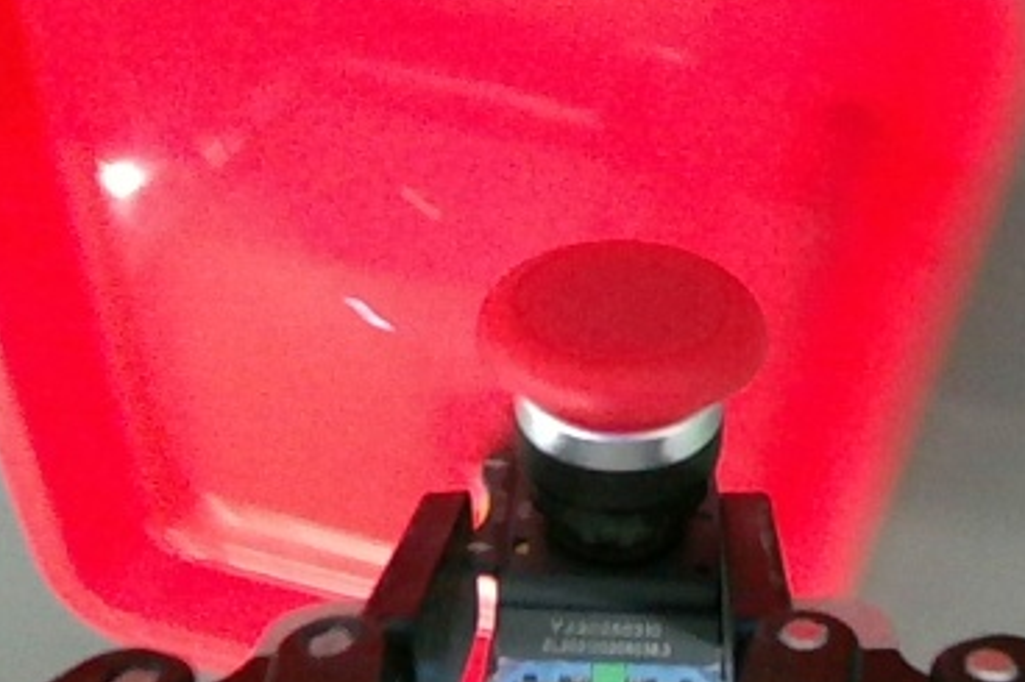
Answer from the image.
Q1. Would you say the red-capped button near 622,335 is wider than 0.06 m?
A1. no

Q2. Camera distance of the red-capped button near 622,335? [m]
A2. 0.141

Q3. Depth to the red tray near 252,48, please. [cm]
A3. 26.9

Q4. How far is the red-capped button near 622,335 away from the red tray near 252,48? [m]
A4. 0.170

